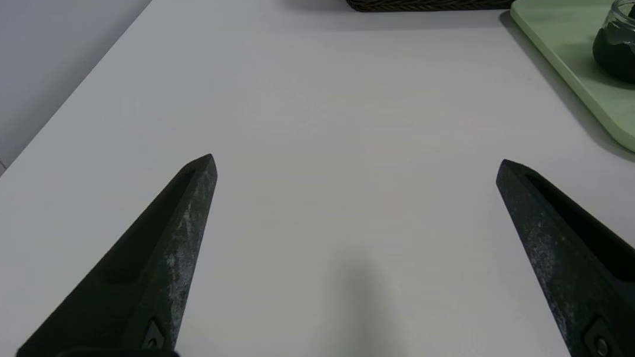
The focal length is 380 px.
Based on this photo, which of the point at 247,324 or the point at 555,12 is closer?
the point at 247,324

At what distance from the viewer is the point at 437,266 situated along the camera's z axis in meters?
0.196

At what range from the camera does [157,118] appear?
301 mm

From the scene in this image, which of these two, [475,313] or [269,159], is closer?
[475,313]

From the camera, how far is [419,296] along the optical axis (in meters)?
0.185

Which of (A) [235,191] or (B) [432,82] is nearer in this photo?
(A) [235,191]

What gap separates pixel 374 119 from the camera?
0.289 meters

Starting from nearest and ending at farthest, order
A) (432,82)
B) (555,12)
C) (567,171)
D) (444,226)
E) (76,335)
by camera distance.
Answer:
(76,335) < (444,226) < (567,171) < (432,82) < (555,12)

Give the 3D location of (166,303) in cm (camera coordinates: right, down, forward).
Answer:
(-3.2, 2.7, 8.2)

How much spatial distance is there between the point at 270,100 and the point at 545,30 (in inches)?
11.50

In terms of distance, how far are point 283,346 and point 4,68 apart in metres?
0.288

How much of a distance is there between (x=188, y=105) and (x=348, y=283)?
0.670ft

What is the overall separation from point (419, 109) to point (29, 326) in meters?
0.276

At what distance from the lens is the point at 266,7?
0.456 metres

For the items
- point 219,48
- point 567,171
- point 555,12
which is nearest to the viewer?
point 567,171

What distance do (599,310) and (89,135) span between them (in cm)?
31.9

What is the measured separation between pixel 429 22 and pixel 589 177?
248 mm

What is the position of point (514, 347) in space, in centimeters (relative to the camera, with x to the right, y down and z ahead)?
(8.8, 7.5, 16.5)

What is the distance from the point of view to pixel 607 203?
0.220 meters

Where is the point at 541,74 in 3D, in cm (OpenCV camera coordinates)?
(19.7, -9.1, 32.7)

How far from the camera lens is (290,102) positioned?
0.309 m

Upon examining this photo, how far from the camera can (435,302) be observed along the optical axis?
18.2 cm

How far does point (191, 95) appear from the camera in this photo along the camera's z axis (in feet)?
1.060
